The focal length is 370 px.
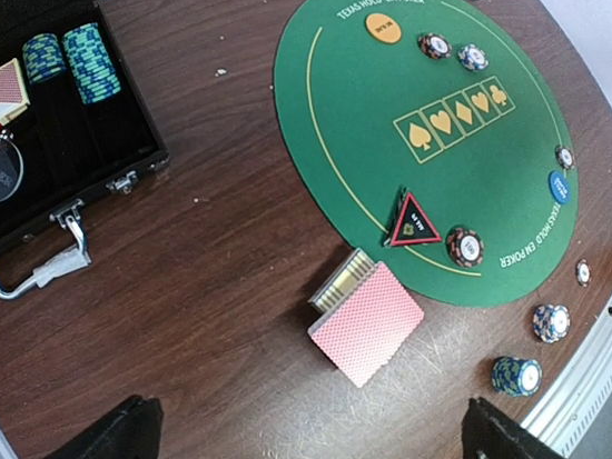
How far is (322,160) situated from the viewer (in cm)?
36.3

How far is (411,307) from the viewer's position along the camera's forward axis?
1.048 ft

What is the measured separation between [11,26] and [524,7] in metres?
0.84

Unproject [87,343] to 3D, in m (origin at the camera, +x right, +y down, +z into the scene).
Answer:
(-0.186, 0.097, 0.271)

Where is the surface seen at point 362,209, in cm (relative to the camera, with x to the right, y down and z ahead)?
(5.5, -2.0, 36.4)

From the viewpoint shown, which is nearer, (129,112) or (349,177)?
(129,112)

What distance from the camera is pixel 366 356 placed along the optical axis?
0.30m

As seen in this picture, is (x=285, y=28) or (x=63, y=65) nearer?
(x=63, y=65)

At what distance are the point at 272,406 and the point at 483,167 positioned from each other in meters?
0.36

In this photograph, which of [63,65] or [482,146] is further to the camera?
[482,146]

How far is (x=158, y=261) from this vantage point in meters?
0.30

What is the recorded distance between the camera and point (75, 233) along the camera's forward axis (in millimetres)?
269

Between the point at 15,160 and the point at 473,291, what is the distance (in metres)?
0.48

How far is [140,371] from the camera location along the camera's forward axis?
279 millimetres

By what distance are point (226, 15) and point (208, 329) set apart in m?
0.34

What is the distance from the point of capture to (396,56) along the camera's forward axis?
16.73 inches

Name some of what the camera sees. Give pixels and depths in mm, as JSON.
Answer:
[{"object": "red-black triangle marker", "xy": [415, 220], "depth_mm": 366}, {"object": "pink-backed card deck", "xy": [366, 322], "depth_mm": 305}, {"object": "single chip", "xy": [463, 246], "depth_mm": 372}, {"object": "orange button", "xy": [383, 27], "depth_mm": 428}, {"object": "open black case", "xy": [43, 147], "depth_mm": 275}]

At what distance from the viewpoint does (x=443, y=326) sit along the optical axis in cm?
36.4
